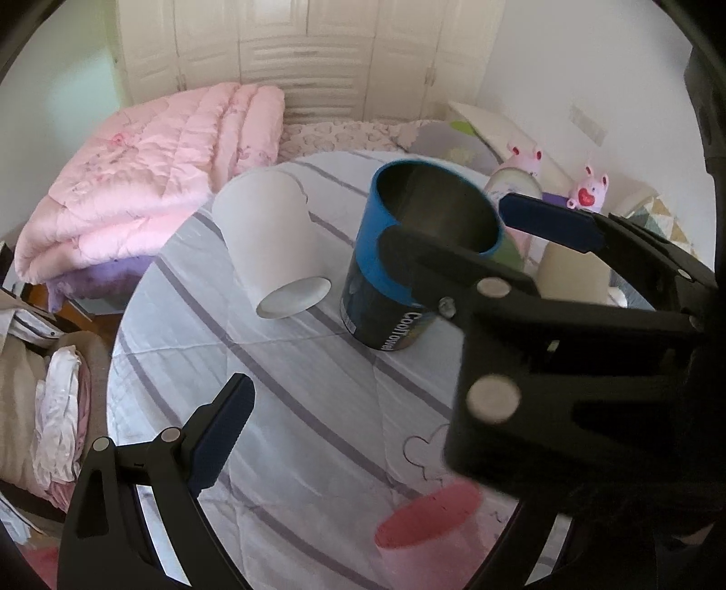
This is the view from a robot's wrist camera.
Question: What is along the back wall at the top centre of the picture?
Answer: It is a set of white cabinets with doors and drawers.

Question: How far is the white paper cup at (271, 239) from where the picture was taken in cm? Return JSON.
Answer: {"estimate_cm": 15.8}

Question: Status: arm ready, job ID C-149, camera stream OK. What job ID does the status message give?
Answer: C-149

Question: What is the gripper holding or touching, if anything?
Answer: Seemingly the blue and black cylinder

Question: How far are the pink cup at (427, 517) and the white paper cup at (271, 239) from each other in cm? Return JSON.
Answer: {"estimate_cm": 19.2}

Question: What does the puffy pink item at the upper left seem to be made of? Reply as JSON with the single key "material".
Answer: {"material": "fabric"}

